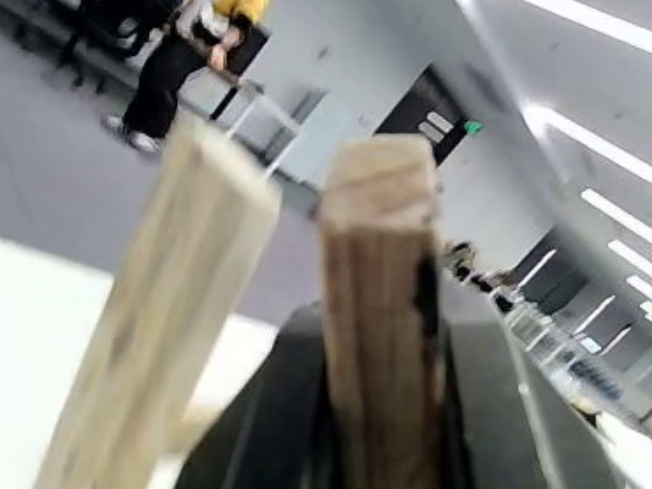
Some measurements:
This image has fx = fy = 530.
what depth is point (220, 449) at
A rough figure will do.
I'd estimate 6 cm.

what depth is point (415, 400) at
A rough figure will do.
I'd estimate 6 cm.

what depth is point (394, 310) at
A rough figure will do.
I'd estimate 6 cm.

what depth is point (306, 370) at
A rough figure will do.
I'd estimate 7 cm.

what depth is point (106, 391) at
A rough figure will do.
I'd estimate 19 cm.

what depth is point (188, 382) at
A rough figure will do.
I'd estimate 18 cm.

